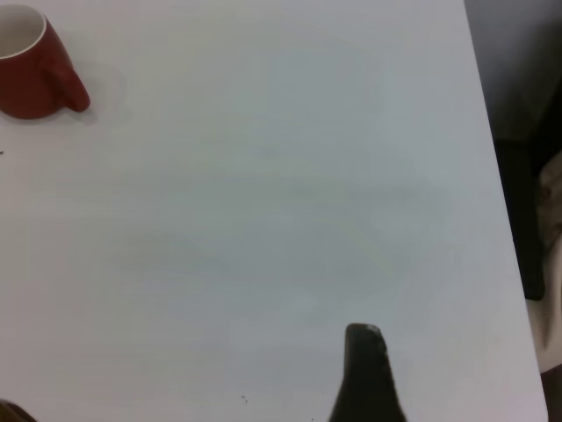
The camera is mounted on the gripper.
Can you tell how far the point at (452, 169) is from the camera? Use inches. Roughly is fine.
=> roughly 22 inches
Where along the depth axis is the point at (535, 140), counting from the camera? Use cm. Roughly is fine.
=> roughly 100 centimeters
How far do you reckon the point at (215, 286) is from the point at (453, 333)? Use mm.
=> roughly 216 millimeters
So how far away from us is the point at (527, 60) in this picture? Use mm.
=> roughly 989 millimeters
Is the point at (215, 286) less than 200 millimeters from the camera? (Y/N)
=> N
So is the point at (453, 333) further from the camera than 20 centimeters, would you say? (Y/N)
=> Y
